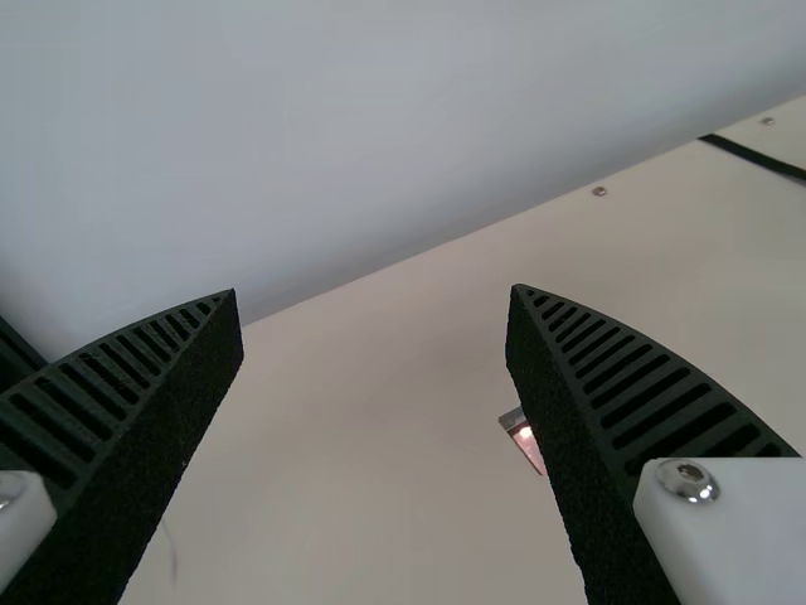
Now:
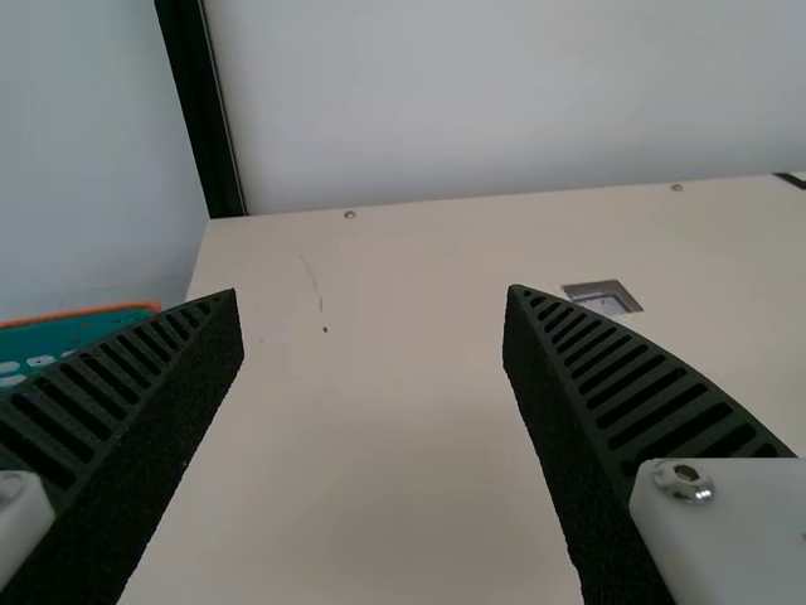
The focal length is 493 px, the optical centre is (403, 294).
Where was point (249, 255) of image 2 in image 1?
hidden
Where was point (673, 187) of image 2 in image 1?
[594, 191]
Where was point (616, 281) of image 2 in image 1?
hidden
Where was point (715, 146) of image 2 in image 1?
[624, 122]
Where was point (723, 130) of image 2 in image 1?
[629, 103]
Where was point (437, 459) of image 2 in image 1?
out of view
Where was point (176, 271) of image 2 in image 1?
out of view
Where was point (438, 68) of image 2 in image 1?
[257, 136]
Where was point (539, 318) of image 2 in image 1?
on the gripper
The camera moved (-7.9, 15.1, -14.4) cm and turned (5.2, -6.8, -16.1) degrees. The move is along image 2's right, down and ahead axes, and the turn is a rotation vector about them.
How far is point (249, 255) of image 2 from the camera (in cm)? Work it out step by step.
Match in image 1: hidden, so can't triangulate
Depth ≈ 52.6 cm
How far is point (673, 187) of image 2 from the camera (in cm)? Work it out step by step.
Match in image 1: (594, 191)
Lens distortion: small
With the camera's turn undone = (594, 191) rotated by (-5.2, 6.8, 16.1) degrees = (678, 300)
Parallax in y = 300 − 187 = 113 px
Pixels from centre = 300 − 294 = 6 px
Depth = (focal length × move down − pixels from centre × move ahead) / parallax = (493 × 15.1 − 6 × (-14.4)) / 113 = (7444.3 − (-86.4)) / 113 = 7530.7 / 113 = 66.6 cm
